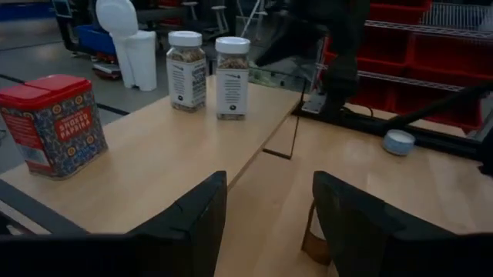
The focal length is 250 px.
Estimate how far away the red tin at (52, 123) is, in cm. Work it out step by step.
True span ~ 9.4 cm
Opposite edges: (40, 77), (66, 176)
Span in pixels = sqrt((66 - 40)**2 + (176 - 77)**2) = 102 px
Depth = focal length * true span / span in pixels = 250 * 9.4 / 102 = 23.0 cm
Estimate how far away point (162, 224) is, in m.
0.06
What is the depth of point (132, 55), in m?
2.64
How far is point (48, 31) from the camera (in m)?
3.88
